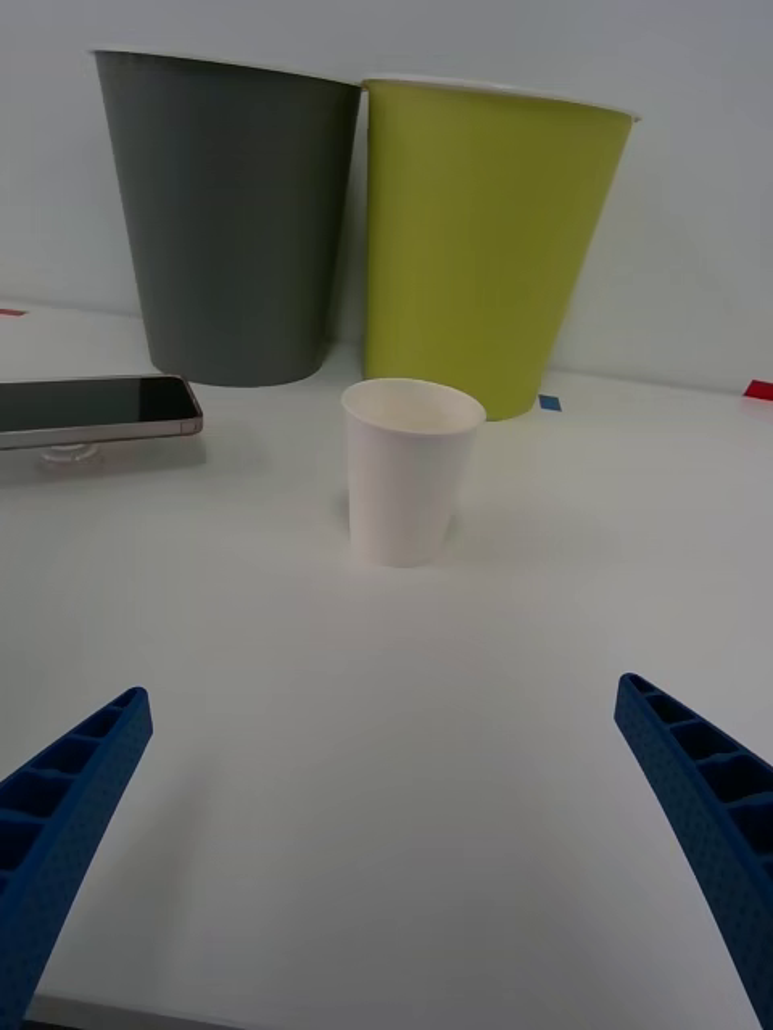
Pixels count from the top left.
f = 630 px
<question>Order the smartphone near x=89, y=406 and the white paper cup near x=411, y=470 by distance to the camera: which is closest?</question>
<answer>the white paper cup</answer>
<question>The white paper cup near x=411, y=470 — how long is it?</question>
<answer>9.9 centimetres</answer>
<question>Could you tell me whether the white paper cup near x=411, y=470 would fit into a gap 2 centimetres wide? Return a boolean.</question>
<answer>false</answer>
